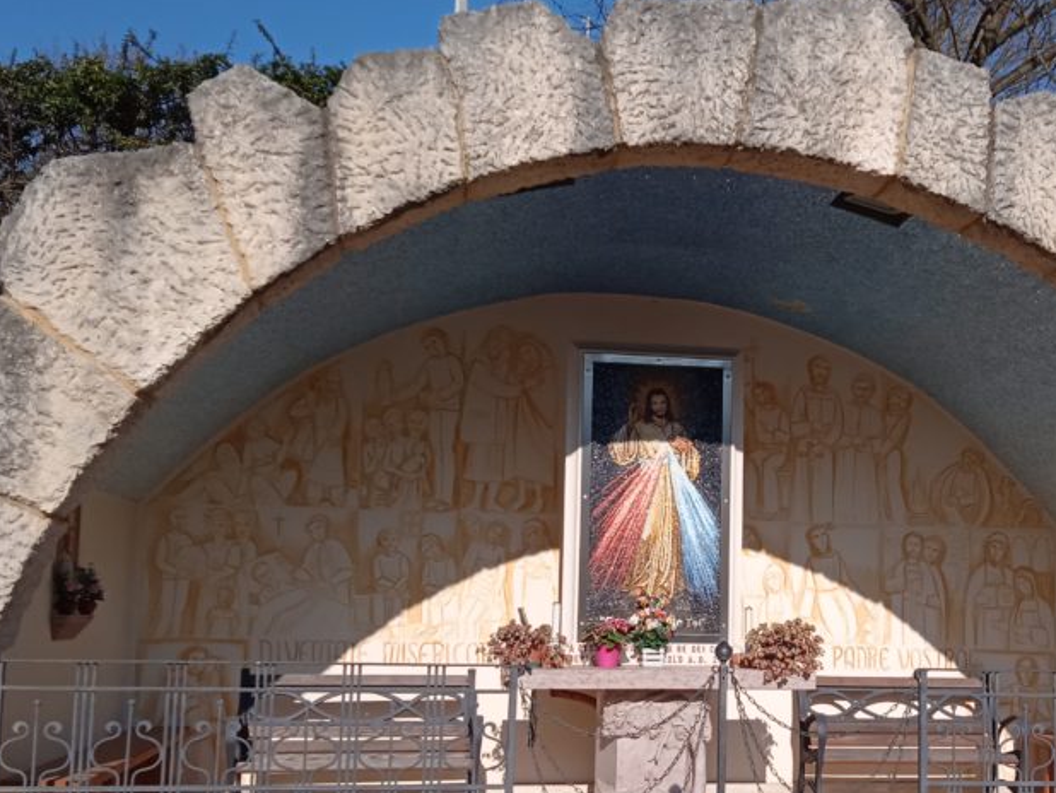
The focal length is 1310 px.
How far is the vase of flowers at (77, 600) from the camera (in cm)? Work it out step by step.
Endpoints: (70, 560), (65, 640)
True size ≈ 40.6 cm
Size in the image = √((70 − 65)² + (640 − 560)²) = 80 px
Depth = focal length × true size / size in the image = 1310 × 40.6 / 80 = 664.8 cm
